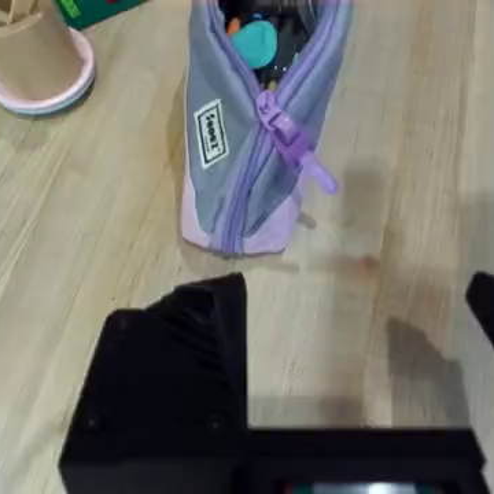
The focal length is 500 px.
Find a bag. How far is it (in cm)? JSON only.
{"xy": [253, 128], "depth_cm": 25.8}
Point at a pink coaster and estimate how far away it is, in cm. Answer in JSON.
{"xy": [24, 107], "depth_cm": 35.0}
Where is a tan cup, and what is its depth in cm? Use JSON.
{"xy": [33, 61], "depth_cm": 32.6}
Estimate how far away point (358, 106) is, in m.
0.373
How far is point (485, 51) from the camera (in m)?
0.394
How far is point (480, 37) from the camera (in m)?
0.399
